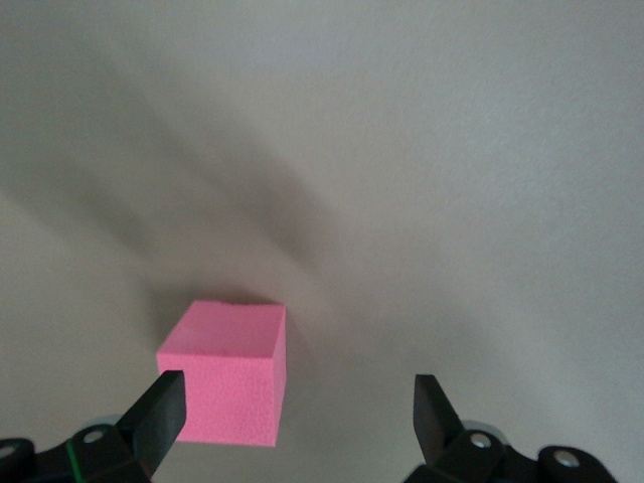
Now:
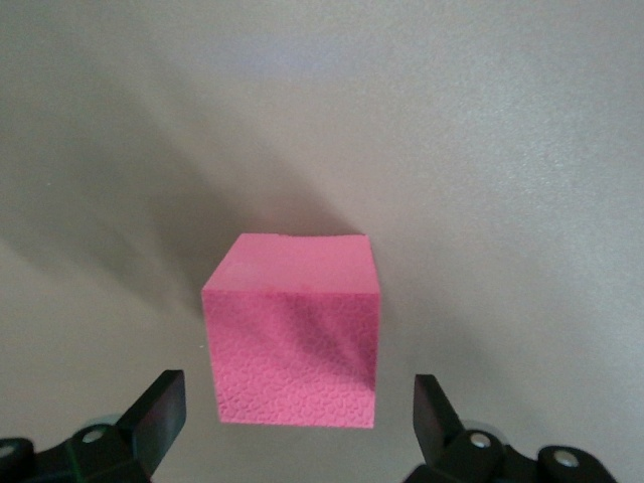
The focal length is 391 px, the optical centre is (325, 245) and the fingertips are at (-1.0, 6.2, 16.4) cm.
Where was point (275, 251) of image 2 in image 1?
[214, 318]
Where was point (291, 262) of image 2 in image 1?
[221, 331]
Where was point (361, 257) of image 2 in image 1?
[274, 325]
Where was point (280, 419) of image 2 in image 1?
[211, 438]
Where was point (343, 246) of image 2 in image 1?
[264, 315]
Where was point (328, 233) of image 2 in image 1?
[257, 303]
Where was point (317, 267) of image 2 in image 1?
[237, 336]
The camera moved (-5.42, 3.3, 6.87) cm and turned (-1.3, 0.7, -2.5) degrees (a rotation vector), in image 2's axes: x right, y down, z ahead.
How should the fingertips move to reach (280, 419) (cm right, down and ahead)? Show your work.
In image 1: (211, 438)
Lens distortion: small
With the camera's turn undone = (211, 438) rotated by (1.3, -0.7, 2.5) degrees = (199, 423)
Parallax in x = 199 − 280 = -81 px
Pixels from centre = 199 − 325 = -126 px
Depth = (focal length × move right − pixels from centre × move ahead) / parallax = (391 × (-5.42) − (-126) × 6.87) / (-81) = (-2119.22 − (-865.62)) / (-81) = -1253.6 / (-81) = 15.5 cm
Right of the camera = (x − centre x) × depth / focal length = (280 − 325) × 15.5 / 391 = -1.8 cm
Down from the camera = (y − centre y) × depth / focal length = (419 − 245) × 15.5 / 391 = 6.9 cm
From the fingertips = (right, down, depth) − fingertips = (-1.8, 6.9, 15.5) − (-1.0, 6.2, 16.4) = (-0.8, 0.7, -0.9) cm
Would closing now pinch that exact spot? yes
